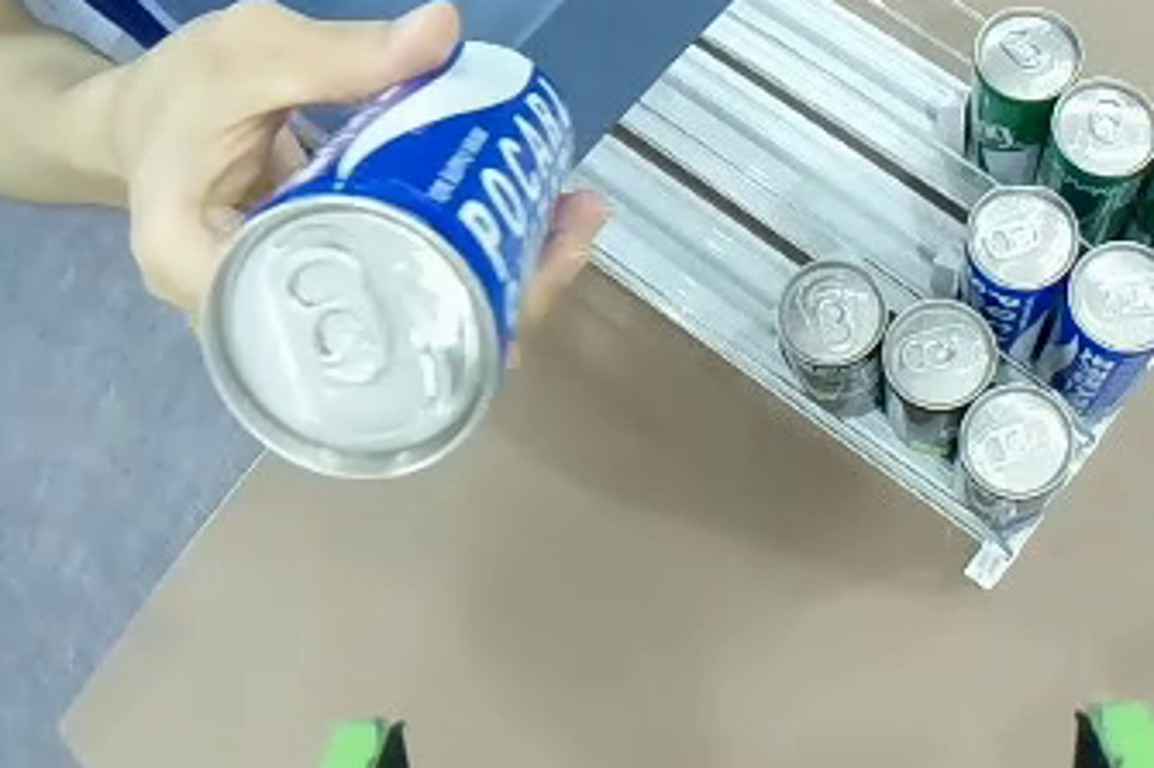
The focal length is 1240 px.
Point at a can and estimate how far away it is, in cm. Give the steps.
Pixel: (1028, 56)
Opposite edges: (975, 76), (1052, 108)
Span in the image = √((1052 − 975)² + (108 − 76)²) = 83 px
Physical span ≈ 3.9 cm
Depth = focal length × physical span ÷ span in the image = 1240 × 3.9 ÷ 83 = 58.3 cm
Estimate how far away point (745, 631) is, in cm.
65.2
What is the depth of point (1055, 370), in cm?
61.0
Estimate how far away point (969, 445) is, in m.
0.540
